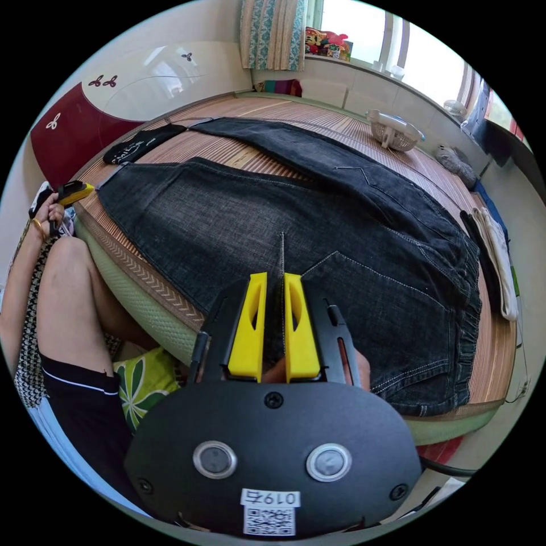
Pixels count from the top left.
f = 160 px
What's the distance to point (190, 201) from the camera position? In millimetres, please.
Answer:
259 millimetres.
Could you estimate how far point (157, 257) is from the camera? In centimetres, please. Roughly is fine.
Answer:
22 centimetres.
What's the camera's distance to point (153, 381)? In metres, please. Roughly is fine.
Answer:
0.25 metres.
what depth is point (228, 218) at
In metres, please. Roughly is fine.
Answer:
0.24 metres.
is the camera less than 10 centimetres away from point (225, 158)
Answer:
No.
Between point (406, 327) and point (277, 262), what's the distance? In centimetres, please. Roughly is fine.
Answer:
21 centimetres.
